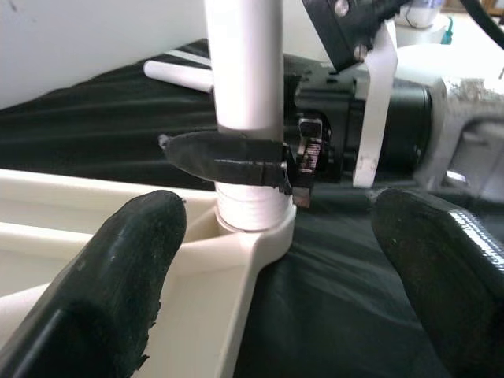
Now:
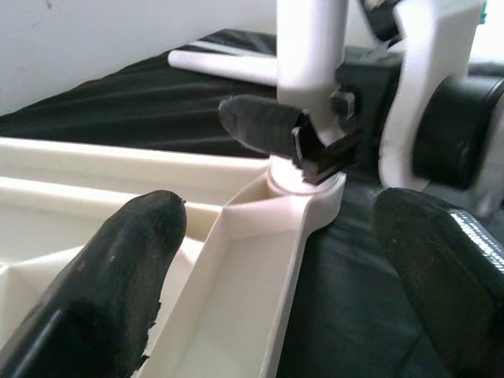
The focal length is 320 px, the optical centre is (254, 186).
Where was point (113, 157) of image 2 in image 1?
[75, 185]
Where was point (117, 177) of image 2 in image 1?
[79, 207]
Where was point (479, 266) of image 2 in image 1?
on the gripper
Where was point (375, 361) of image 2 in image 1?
out of view
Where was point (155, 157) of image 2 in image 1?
[122, 187]
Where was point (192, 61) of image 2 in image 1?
[169, 73]
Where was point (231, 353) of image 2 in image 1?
out of view
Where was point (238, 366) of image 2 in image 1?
out of view
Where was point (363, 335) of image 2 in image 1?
out of view
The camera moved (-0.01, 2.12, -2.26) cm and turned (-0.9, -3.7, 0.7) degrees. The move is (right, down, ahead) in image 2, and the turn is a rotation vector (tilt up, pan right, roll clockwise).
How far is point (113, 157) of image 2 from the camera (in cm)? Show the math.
Same point in image 1: (75, 185)
Lens distortion: small
Corrected for the turn = (75, 185) rotated by (0.9, 3.7, -0.7) degrees = (101, 182)
Parallax in y = 182 - 157 = 25 px
Pixels from centre = 182 - 186 = -4 px
Depth = (focal length · move down - pixels from centre · move ahead) / parallax = (320 · 2.12 - (-4) · (-2.26)) / 25 = (678.4 - 9.04) / 25 = 669.36 / 25 = 26.8 cm
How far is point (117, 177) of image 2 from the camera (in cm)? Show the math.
Same point in image 1: (79, 207)
Lens distortion: small
Corrected for the turn = (79, 207) rotated by (0.9, 3.7, -0.7) degrees = (105, 203)
Parallax in y = 203 - 177 = 26 px
Pixels from centre = 203 - 186 = 17 px
Depth = (focal length · move down - pixels from centre · move ahead) / parallax = (320 · 2.12 - 17 · (-2.26)) / 26 = (678.4 - (-38.42)) / 26 = 716.82 / 26 = 27.6 cm
